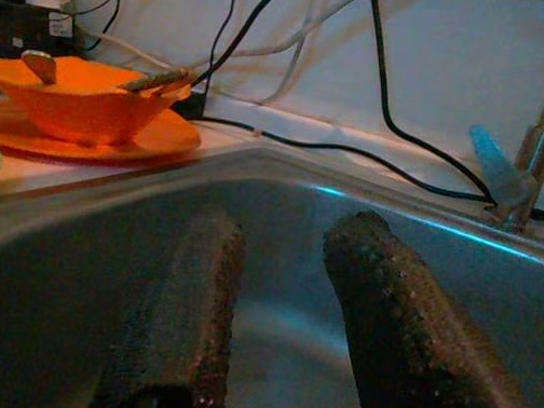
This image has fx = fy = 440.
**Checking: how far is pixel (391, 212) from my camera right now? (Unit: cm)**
40

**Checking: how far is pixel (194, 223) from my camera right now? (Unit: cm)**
9

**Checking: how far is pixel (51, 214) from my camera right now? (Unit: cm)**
27

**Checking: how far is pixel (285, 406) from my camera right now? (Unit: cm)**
39

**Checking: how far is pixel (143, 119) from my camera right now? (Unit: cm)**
39

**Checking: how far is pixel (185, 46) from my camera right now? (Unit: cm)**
59

